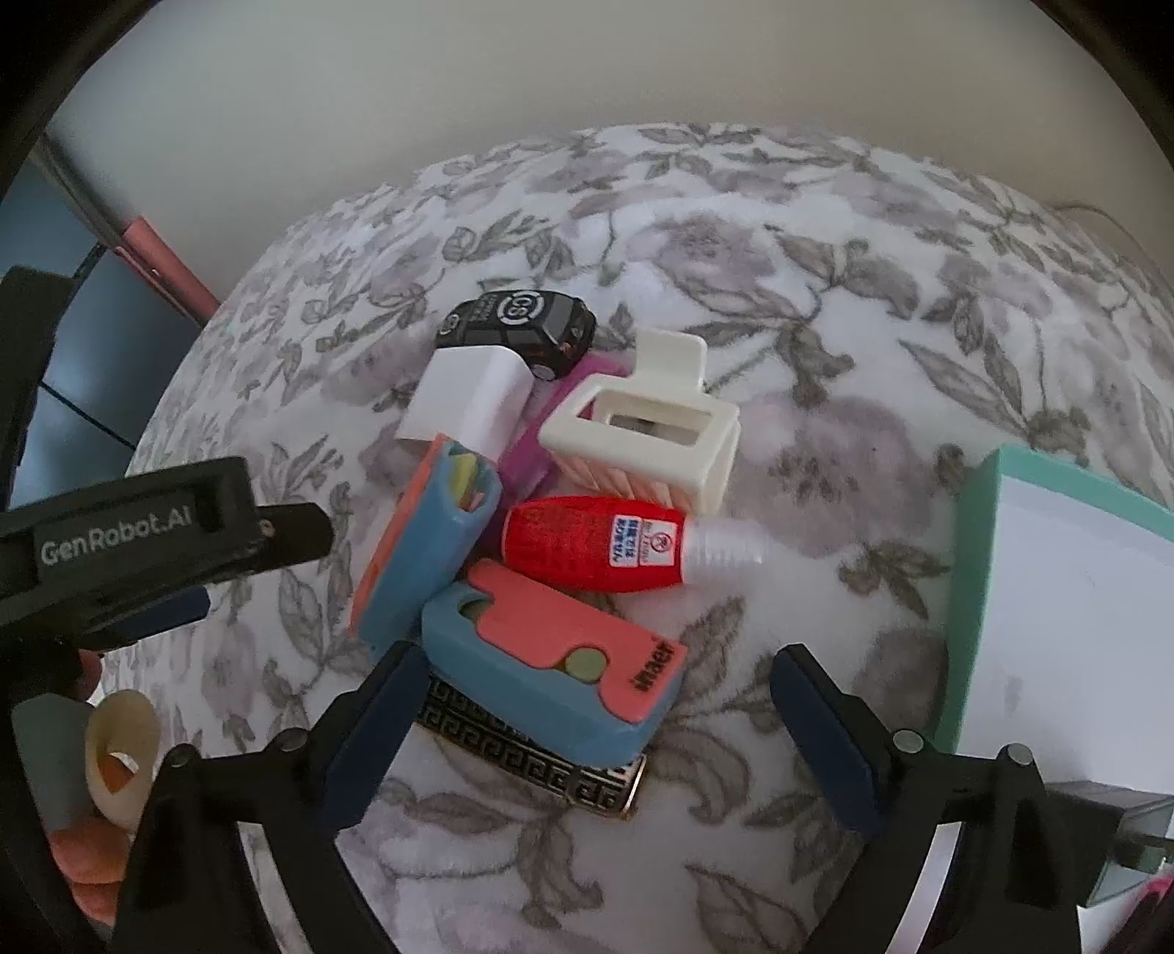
If the goal is to get the teal box at pixel (976, 587) nearer the photo's vertical midline, should I tap its right or left side?
=> right
To centre the teal box at pixel (976, 587) by trimming the frame, which side should I trim, right or left?
=> left
